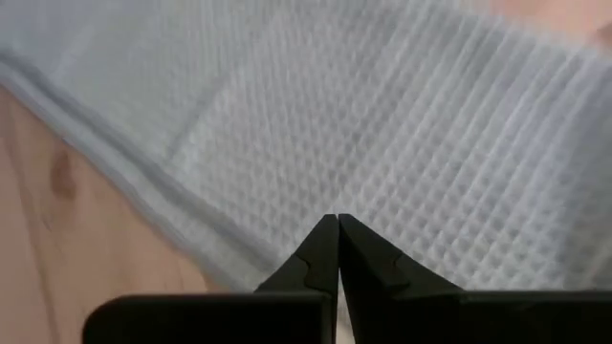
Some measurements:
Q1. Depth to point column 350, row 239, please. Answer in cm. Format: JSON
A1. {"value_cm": 8.2}

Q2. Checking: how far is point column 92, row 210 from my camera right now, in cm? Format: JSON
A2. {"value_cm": 18.0}

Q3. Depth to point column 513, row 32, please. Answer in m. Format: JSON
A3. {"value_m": 0.154}

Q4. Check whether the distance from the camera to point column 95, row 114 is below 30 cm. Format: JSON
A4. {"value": true}

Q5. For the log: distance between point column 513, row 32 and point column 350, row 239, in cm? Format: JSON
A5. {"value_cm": 14.6}

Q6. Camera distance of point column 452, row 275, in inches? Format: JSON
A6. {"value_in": 5.3}

